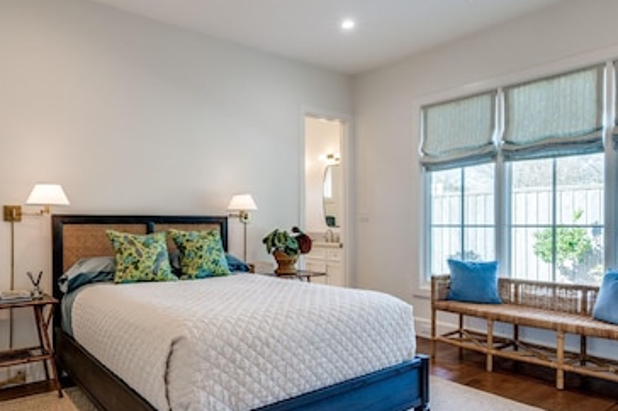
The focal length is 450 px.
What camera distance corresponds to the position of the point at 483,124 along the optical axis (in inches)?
185

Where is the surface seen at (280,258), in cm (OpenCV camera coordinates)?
(-31, 53, 442)

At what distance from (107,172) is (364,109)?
3.22 meters

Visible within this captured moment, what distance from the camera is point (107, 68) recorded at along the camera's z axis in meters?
3.60

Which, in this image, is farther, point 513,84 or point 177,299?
point 513,84

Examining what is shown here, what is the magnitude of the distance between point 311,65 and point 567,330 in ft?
11.6

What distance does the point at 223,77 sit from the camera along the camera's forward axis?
4.44 meters

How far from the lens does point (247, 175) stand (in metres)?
4.61

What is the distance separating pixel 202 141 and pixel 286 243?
1274 mm

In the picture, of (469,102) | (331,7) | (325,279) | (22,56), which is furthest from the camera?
(325,279)

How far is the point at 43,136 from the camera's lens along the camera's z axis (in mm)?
3190

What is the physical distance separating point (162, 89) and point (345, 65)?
7.49 ft

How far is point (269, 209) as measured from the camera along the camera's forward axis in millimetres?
4811

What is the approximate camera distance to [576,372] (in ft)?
12.2

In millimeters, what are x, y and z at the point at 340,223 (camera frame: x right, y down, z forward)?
(330, 233, 5674)

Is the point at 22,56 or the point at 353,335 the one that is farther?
the point at 22,56

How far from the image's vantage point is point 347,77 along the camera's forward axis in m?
5.71

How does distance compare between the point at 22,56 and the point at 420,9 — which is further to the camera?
the point at 420,9

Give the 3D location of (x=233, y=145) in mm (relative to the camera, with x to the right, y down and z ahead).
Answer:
(-792, -599, 4496)

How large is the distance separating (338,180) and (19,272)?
4066mm

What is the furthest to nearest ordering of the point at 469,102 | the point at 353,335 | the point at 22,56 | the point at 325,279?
1. the point at 325,279
2. the point at 469,102
3. the point at 22,56
4. the point at 353,335

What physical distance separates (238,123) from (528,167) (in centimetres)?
270

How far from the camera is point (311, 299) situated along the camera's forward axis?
247 centimetres
